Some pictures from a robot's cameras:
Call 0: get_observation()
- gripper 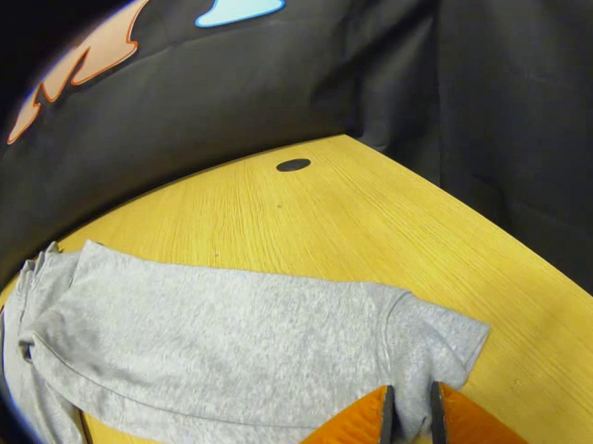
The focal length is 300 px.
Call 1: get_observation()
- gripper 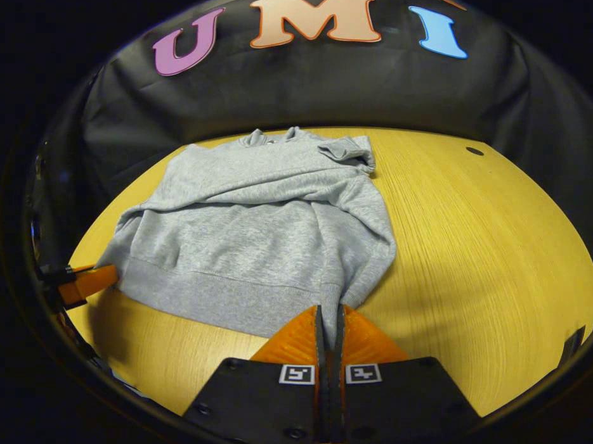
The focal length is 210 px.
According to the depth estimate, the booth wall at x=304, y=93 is 0.45 meters from the camera.
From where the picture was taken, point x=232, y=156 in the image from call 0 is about 0.54 meters away.
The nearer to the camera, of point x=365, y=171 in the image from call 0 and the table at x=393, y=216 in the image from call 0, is the table at x=393, y=216 in the image from call 0.
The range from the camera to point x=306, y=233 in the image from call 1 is 0.20 meters.
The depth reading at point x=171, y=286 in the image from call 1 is 0.17 meters.
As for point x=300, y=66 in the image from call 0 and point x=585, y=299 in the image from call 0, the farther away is point x=300, y=66 in the image from call 0.
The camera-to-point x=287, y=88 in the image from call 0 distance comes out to 0.50 meters.
